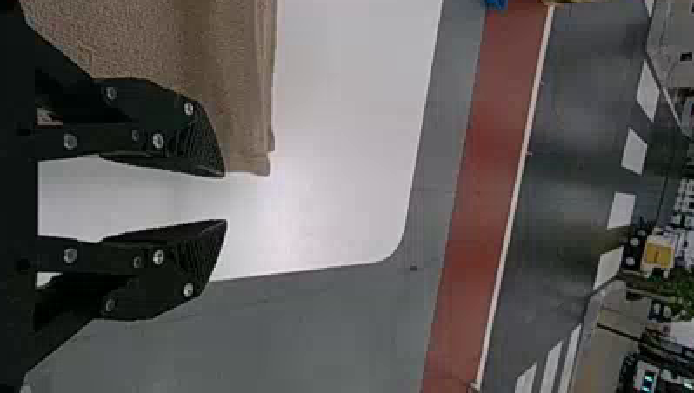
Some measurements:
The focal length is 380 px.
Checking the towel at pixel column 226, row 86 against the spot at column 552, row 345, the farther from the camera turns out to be the spot at column 552, row 345.
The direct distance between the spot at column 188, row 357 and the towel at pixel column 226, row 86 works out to 1.15 metres.
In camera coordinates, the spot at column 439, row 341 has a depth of 2.32 metres.
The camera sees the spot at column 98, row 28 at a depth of 0.21 metres.
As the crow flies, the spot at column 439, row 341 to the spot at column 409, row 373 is 0.30 metres.
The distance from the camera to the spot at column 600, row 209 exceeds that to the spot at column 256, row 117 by 4.62 metres.
